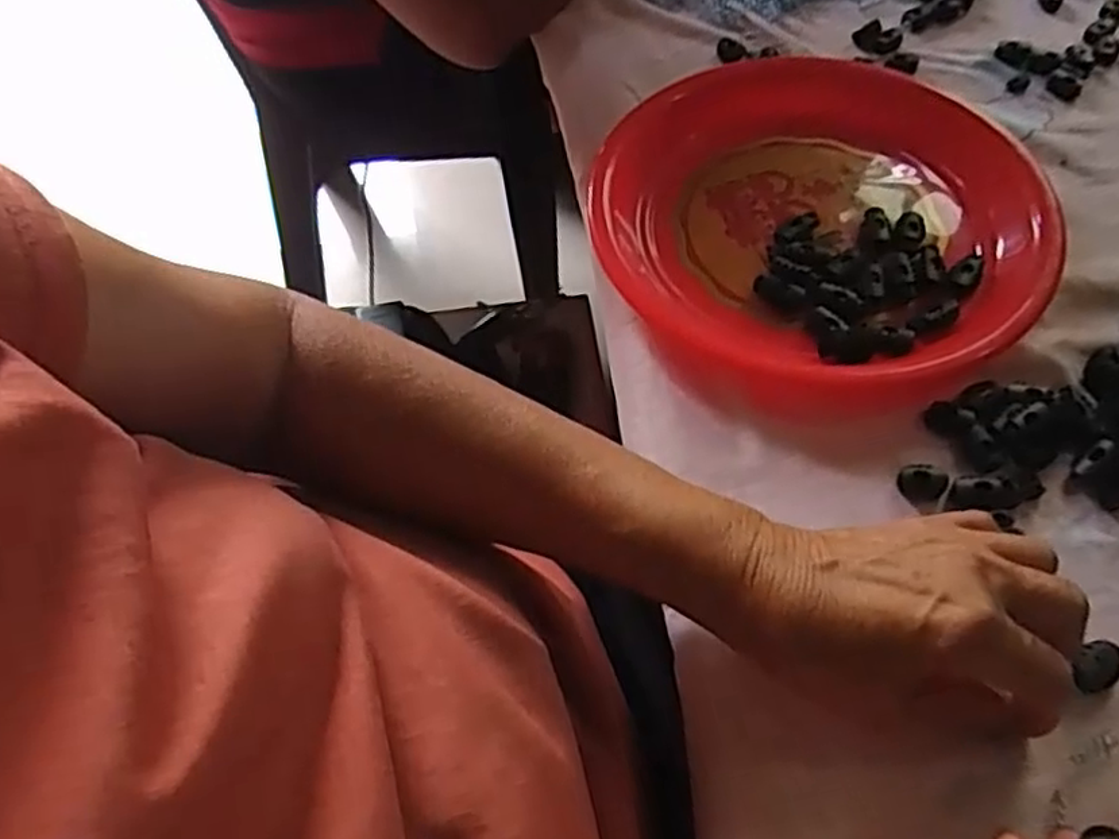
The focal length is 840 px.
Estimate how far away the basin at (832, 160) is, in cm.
48.6
